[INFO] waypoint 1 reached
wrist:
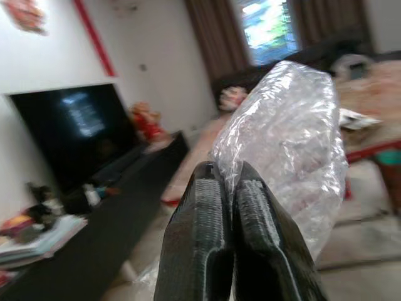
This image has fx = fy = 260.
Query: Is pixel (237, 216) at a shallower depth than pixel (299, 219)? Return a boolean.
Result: True
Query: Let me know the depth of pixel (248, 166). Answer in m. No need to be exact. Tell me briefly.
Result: I'd say 0.08 metres.
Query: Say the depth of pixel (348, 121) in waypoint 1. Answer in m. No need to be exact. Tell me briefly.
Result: It's about 0.50 metres away.
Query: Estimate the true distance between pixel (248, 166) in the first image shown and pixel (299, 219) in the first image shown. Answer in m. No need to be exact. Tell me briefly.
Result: Estimated: 0.04 metres.
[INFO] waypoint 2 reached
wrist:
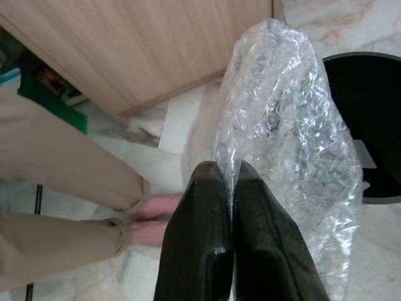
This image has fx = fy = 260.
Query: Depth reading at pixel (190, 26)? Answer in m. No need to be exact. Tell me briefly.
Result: Pixel (190, 26) sits about 0.62 metres away.
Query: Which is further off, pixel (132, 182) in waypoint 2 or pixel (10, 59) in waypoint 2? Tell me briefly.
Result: It's pixel (10, 59) in waypoint 2.
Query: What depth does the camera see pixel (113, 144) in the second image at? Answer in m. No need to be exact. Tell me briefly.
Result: That's 0.91 metres.
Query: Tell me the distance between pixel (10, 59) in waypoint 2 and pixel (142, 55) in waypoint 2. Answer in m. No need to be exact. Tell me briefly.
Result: Just about 0.50 metres.
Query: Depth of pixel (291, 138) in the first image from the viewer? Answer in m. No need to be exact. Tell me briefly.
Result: That's 0.12 metres.
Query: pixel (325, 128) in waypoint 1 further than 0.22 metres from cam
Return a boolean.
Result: False
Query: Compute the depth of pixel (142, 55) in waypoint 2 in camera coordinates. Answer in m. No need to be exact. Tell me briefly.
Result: 0.66 metres from the camera.
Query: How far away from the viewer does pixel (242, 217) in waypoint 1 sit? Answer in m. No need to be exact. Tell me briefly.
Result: Roughly 0.06 metres from the viewpoint.
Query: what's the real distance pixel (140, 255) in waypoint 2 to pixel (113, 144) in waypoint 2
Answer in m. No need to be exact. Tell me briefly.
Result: Straight line: 0.39 metres.
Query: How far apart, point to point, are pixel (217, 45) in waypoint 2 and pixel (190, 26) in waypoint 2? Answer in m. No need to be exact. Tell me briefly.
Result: That's roughly 0.11 metres.
